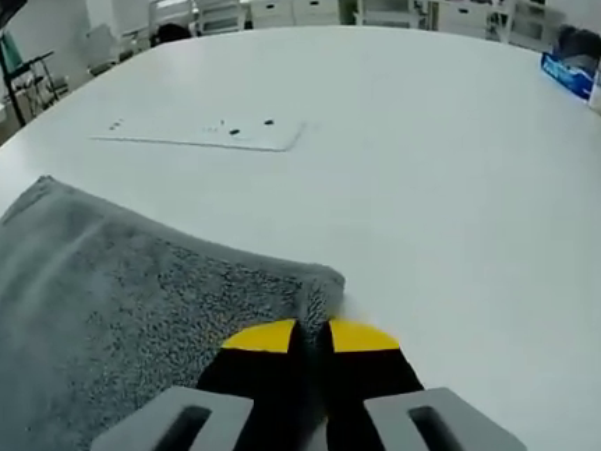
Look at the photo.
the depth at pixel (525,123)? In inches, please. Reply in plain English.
From where the picture was taken, pixel (525,123) is about 9.7 in away.
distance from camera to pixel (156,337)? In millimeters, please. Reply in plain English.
The depth of pixel (156,337) is 123 mm.
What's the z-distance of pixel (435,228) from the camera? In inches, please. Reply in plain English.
The range from the camera to pixel (435,228) is 6.6 in.
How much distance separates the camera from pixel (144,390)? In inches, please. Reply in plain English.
Looking through the camera, pixel (144,390) is about 4.1 in away.
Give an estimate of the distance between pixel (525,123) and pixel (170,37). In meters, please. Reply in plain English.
From pixel (525,123) to pixel (170,37) it is 2.589 m.
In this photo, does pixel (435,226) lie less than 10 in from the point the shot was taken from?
Yes.
